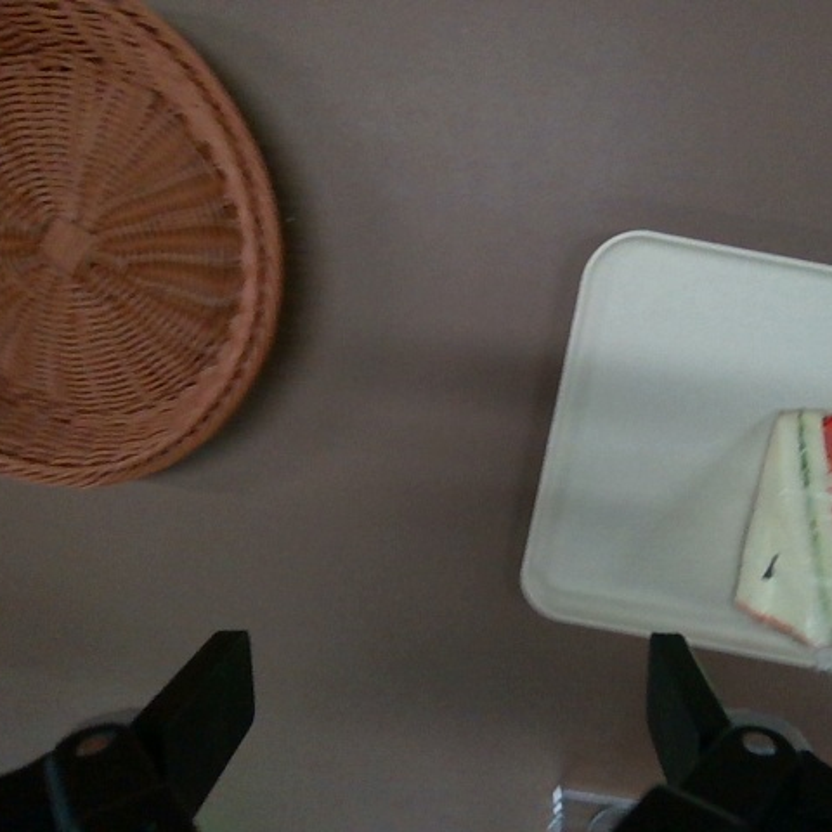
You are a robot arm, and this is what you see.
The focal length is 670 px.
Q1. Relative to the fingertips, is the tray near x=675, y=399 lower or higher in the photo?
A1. higher

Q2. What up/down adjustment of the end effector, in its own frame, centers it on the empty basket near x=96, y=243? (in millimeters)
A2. up by 122 millimeters

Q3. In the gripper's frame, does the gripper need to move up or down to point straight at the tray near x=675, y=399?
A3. up

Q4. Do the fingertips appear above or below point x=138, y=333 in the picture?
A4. below

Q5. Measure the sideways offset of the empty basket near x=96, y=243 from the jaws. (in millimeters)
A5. left by 242 millimeters

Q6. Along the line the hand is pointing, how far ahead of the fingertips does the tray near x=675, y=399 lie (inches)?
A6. roughly 10.6 inches

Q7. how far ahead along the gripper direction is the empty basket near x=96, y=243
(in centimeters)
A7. roughly 27.8 centimeters

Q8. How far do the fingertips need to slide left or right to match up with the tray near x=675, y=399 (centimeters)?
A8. right by 12.1 centimeters

